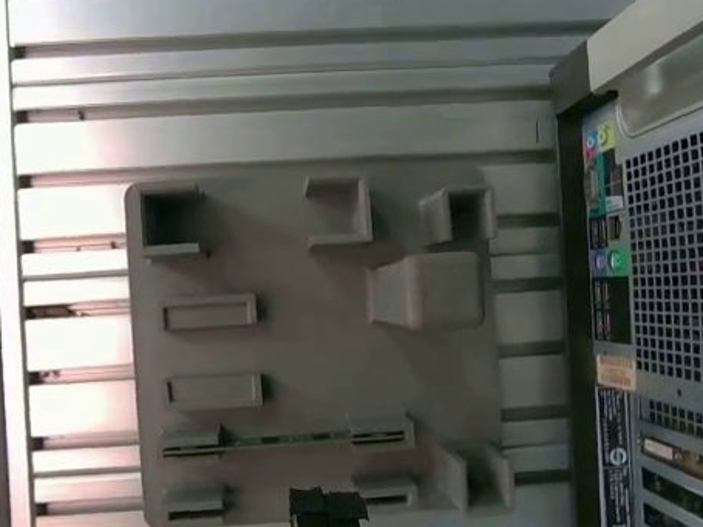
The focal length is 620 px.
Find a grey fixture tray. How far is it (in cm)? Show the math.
Location: (314, 320)
Edges: (135, 351), (494, 328)
Size in pixels = √((494 − 135)² + (351 − 328)²) = 360 px
Real size ≈ 21.5 cm
Distance = focal length × real size ÷ size in pixels = 620 × 21.5 ÷ 360 = 37.0 cm
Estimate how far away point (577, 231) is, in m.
0.359
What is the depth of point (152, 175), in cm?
37.1
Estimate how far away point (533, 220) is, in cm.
37.9
